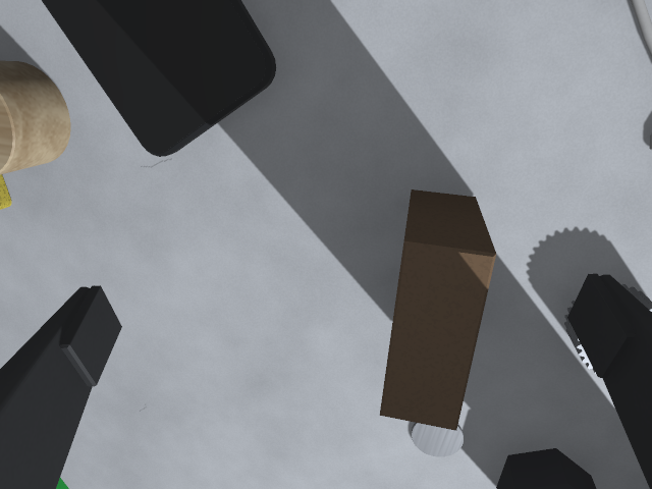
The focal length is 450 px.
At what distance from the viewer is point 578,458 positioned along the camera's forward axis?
21.5 cm

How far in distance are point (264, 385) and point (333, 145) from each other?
0.131 meters

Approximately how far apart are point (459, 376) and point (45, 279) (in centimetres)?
21.9

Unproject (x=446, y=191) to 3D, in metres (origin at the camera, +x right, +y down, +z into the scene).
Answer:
(0.049, -0.022, 0.183)

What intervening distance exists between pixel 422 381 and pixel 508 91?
0.354ft

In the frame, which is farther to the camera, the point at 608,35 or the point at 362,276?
the point at 362,276

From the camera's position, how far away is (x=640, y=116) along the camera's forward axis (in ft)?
0.524

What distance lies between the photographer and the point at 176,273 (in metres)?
0.224

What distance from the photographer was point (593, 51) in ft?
0.511

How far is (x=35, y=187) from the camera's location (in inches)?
8.80

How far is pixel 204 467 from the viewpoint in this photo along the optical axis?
270 mm

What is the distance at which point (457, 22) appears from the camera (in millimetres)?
161

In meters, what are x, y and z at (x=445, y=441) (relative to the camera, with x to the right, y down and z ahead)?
(0.059, 0.097, 0.225)

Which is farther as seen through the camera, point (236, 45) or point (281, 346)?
point (281, 346)

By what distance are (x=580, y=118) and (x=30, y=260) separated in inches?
10.46

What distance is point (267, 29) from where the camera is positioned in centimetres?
17.5

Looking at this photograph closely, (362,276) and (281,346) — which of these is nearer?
(362,276)
